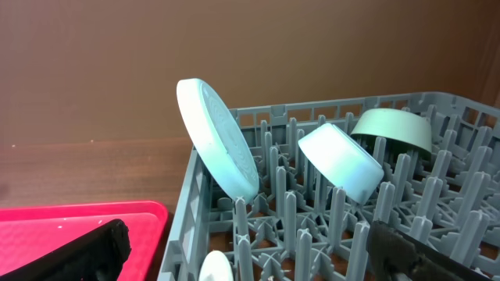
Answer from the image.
<question>Measure the gap from the fingertips to the red tray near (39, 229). Give it in centimeters. No need to be exact. Number only.</question>
<answer>42</answer>
